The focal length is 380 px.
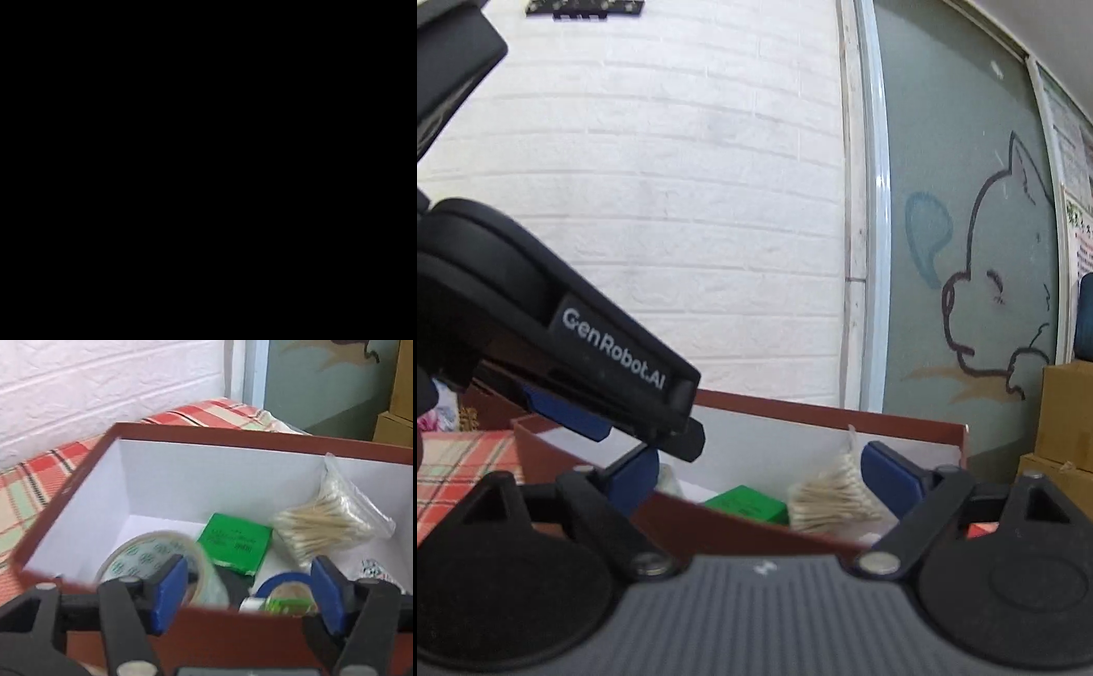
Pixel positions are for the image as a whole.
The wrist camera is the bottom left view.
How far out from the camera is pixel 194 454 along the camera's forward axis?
1.053 feet

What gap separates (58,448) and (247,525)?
281mm

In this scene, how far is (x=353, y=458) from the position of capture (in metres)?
0.297

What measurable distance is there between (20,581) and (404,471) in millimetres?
300

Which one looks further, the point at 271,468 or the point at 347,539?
the point at 271,468

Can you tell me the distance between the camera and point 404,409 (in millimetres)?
1053

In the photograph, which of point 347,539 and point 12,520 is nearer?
point 347,539

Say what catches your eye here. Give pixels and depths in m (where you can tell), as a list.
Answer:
- blue tape roll (272, 582): 0.278 m
- clear tape roll (152, 559)
- green packet (237, 541): 0.318 m
- brown box (267, 438): 0.304 m

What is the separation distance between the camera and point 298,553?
299 millimetres

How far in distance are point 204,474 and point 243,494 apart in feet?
0.128

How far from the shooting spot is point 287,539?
308mm

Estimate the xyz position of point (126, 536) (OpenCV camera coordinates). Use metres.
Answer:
(-0.075, 0.027, 0.350)

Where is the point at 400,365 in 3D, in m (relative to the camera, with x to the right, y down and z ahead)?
(0.599, -0.437, 0.996)

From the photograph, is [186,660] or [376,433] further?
[376,433]

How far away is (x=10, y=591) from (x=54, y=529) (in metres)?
0.109

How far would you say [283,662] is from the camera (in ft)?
0.608

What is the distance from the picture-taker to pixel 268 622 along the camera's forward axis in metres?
0.161

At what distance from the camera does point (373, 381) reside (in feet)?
3.646
